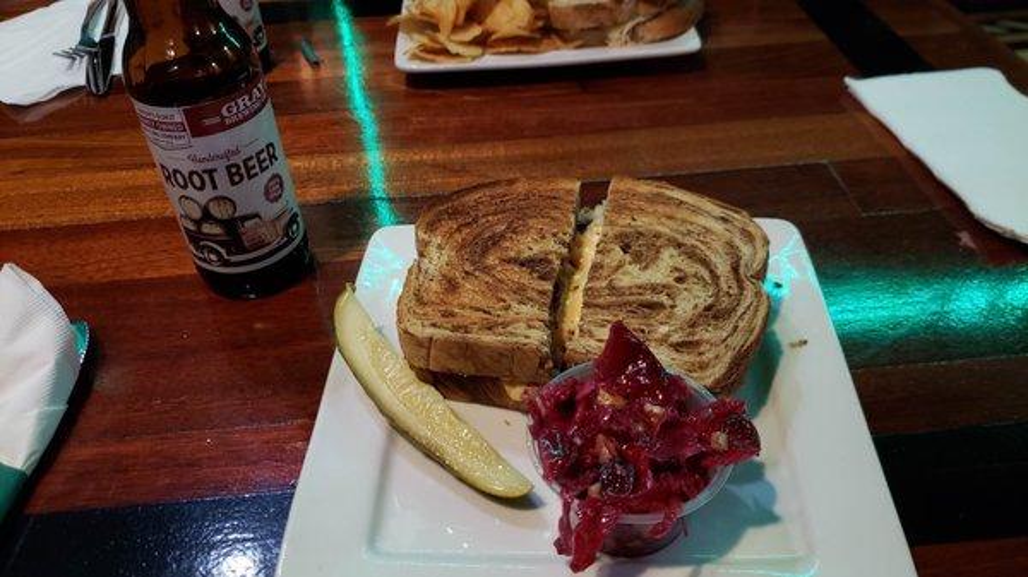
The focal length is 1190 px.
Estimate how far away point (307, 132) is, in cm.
72.0
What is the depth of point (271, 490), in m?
0.504
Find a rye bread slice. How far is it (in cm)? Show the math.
Location: (487, 279)
Endpoints: (448, 372), (531, 180)
Size in pixels = √((531 − 448)² + (372 − 180)²) = 209 px
True size ≈ 9.6 cm
Distance from the camera = focal length × true size / size in pixels = 1190 × 9.6 / 209 = 54.7 cm
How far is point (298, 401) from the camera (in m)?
0.541
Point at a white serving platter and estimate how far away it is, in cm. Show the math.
Location: (547, 59)
Endpoints: (396, 62), (701, 45)
Size in pixels = √((701 − 396)² + (62 − 45)²) = 305 px
True size ≈ 19.4 cm
Distance from the camera = focal length × true size / size in pixels = 1190 × 19.4 / 305 = 75.7 cm
